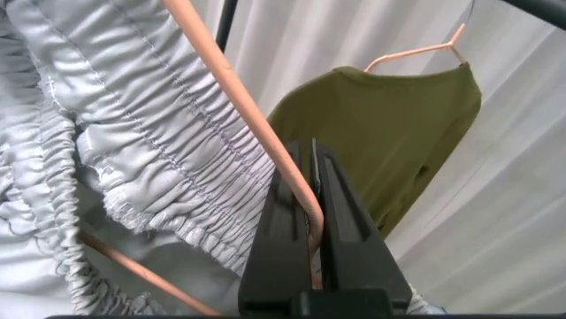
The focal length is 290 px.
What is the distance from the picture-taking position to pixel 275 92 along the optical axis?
4.154 ft

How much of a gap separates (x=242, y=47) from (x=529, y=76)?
992 mm

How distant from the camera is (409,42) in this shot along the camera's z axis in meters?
0.907

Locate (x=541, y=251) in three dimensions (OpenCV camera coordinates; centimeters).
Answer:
(90.3, 32.1, 96.4)

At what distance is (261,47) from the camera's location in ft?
3.935

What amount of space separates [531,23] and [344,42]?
0.516 metres

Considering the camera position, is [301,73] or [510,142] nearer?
[510,142]

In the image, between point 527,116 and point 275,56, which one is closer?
point 527,116

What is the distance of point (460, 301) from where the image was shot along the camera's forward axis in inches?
48.17

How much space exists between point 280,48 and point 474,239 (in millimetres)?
1061

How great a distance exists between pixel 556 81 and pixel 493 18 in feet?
0.791

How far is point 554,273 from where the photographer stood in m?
0.966

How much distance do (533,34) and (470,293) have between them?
1011 millimetres

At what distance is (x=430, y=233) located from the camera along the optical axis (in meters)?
1.113

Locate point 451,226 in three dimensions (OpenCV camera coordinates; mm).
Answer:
(656, 260, 1078)

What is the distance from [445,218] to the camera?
41.34 inches

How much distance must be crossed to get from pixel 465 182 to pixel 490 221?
0.185m

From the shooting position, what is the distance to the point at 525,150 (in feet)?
2.806

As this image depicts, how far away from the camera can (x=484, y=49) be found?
31.99 inches

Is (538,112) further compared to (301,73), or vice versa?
(301,73)

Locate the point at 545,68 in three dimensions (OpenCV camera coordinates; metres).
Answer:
(0.718, -0.241, 0.759)
